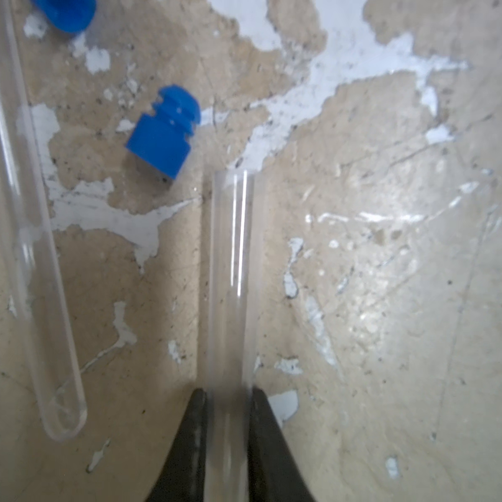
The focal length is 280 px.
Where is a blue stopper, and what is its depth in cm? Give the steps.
Location: (157, 143)
Opposite edges: (148, 163), (189, 93)
Size in the image = √((189 - 148)² + (163 - 93)²) = 81 px
Real size ≈ 2.2 cm
Depth = focal length · real size / size in the image = 280 · 2.2 / 81 = 7.6 cm
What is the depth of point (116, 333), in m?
0.10
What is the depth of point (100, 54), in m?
0.09
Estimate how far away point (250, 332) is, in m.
0.09
